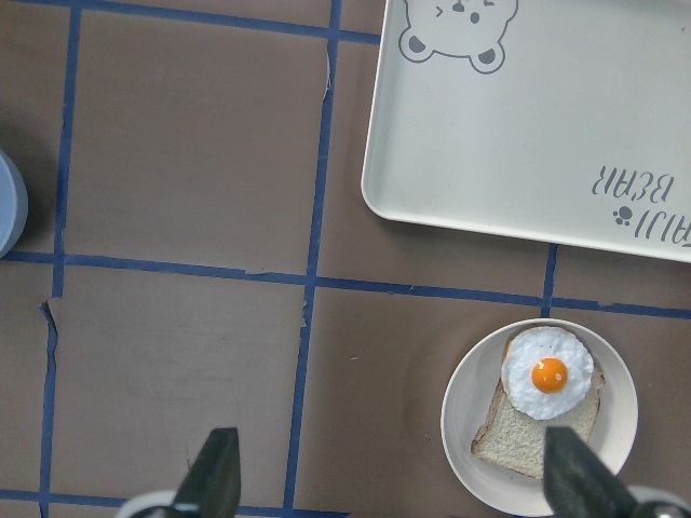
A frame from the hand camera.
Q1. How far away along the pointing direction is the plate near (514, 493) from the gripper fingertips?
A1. 12.9 in

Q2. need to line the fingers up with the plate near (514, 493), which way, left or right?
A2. Right

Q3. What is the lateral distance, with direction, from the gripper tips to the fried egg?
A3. Right 6.9 in

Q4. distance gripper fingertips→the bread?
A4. 15.3 in

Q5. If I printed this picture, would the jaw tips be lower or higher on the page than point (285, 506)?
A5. Higher

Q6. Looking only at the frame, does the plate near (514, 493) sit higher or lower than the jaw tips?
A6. Lower

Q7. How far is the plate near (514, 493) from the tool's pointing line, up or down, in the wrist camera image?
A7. Down 8.6 in

